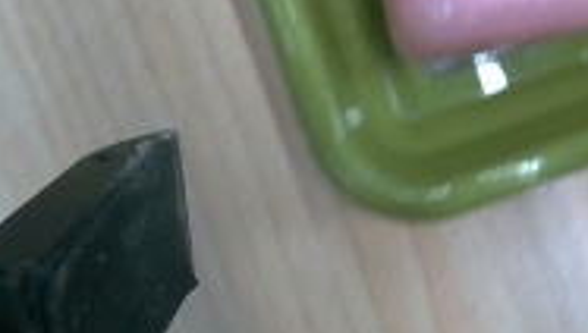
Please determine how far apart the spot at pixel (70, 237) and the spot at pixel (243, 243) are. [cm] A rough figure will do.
About 9cm.
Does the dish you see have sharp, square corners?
No, its visible corner is rounded.
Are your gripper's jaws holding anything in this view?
No, nothing is being held.
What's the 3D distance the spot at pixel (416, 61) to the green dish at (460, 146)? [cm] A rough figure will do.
Around 2cm.
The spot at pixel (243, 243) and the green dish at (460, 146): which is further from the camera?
That's the spot at pixel (243, 243).
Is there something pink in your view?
Yes, at the top right.
